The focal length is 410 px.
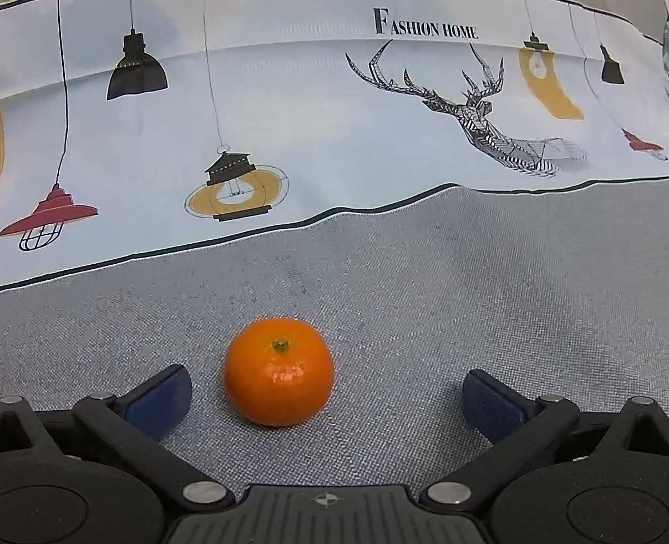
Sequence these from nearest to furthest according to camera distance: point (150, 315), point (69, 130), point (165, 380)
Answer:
1. point (165, 380)
2. point (150, 315)
3. point (69, 130)

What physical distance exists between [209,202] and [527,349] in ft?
0.648

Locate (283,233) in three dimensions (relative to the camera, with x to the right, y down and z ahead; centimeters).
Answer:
(-2.8, -2.1, 22.3)

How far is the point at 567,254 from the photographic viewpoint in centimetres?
21.2

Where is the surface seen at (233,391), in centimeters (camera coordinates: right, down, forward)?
(-3.3, 3.9, 13.1)

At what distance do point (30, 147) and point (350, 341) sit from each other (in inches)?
12.96

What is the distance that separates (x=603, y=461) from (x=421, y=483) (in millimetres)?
74

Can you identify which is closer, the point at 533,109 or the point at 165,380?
the point at 165,380

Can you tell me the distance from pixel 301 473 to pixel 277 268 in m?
0.105

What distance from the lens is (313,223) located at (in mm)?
230

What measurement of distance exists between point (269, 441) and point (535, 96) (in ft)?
1.536

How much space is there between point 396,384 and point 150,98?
0.317 m

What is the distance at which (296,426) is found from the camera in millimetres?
137

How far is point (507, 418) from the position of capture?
98mm

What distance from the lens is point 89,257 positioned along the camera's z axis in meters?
0.208

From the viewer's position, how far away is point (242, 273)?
0.651 ft

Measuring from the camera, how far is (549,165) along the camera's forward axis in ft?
1.035

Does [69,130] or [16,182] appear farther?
[69,130]

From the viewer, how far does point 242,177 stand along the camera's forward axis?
26.8cm

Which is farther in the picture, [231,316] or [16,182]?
[16,182]

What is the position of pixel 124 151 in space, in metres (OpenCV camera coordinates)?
(-0.166, -0.096, 0.289)

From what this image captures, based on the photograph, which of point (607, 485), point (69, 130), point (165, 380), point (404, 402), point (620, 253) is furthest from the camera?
point (69, 130)

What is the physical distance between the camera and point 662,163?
36.0 cm
